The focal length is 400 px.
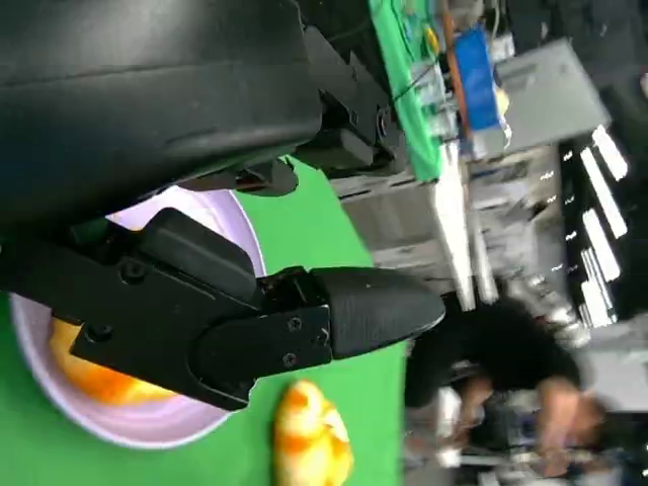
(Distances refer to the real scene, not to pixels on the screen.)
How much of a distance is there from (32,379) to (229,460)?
16.3 centimetres

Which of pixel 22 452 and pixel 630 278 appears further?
pixel 630 278

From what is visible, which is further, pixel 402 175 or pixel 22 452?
pixel 402 175

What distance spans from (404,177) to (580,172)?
466.2cm

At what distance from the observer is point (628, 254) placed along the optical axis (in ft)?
14.03

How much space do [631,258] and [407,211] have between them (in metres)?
4.23

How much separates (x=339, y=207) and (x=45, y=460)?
18.68 inches

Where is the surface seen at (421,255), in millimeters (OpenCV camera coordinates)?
(320, 38, 1390)

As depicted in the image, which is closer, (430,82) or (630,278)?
(430,82)

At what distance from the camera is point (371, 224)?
4.445 ft

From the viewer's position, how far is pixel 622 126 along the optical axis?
4344 millimetres

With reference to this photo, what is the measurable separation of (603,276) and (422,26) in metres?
4.32

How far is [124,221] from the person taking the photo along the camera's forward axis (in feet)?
0.85

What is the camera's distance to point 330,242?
55.4 cm

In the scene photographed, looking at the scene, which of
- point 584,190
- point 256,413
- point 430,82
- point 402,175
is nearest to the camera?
point 256,413

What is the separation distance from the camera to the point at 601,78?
189.4cm

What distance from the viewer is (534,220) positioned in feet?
16.87

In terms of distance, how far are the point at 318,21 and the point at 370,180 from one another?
441 millimetres

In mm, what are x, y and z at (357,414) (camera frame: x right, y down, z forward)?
(37, 224, 523)

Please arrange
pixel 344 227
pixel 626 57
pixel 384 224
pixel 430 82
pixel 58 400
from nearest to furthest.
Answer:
pixel 58 400
pixel 344 227
pixel 430 82
pixel 384 224
pixel 626 57

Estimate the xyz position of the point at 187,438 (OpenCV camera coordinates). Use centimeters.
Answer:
(-8.5, 11.7, 23.7)

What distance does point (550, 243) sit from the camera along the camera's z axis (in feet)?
16.63

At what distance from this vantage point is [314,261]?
0.50 metres
